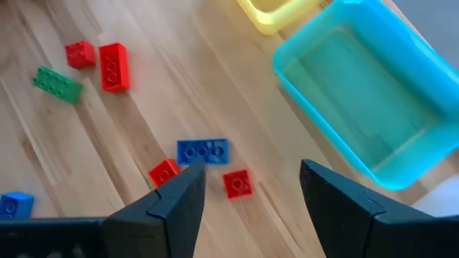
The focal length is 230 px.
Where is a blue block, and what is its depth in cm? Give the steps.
Location: (202, 151)
Edges: (176, 152), (228, 151)
Apparent span = sqrt((228 - 176)^2 + (152 - 151)^2) = 52 px
Actual span: about 6.7 cm
Distance from the camera = focal length * actual span / apparent span = 230 * 6.7 / 52 = 29.6 cm
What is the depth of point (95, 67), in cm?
35.4
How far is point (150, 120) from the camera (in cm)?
33.3
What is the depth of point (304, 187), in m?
0.101
